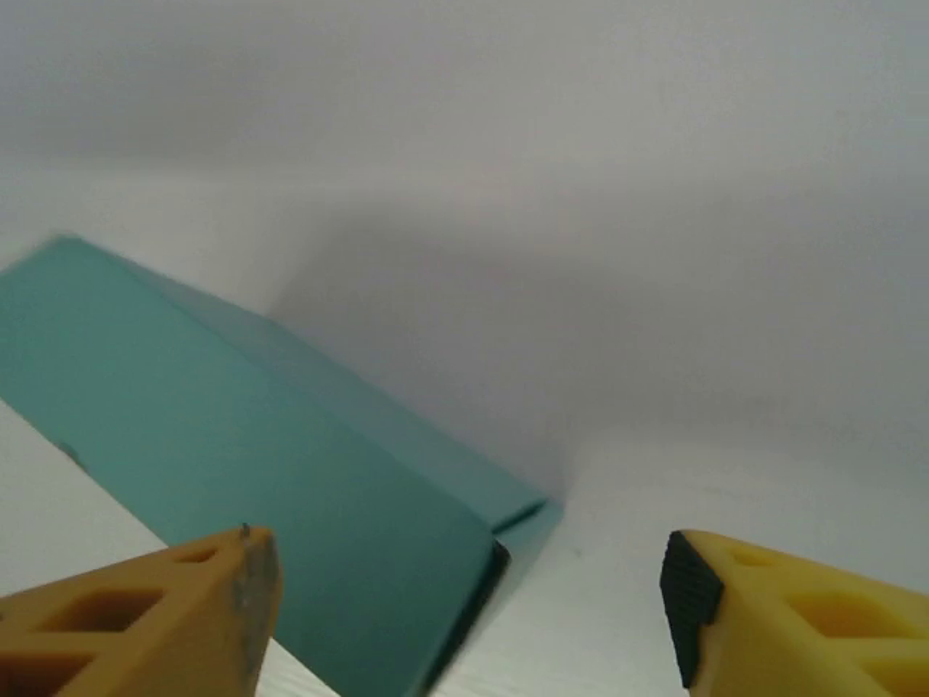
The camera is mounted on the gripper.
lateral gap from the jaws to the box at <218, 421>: left: 6.0 centimeters
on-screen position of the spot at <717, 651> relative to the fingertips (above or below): below
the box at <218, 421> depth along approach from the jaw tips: 4.4 centimeters
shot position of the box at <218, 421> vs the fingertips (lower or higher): higher
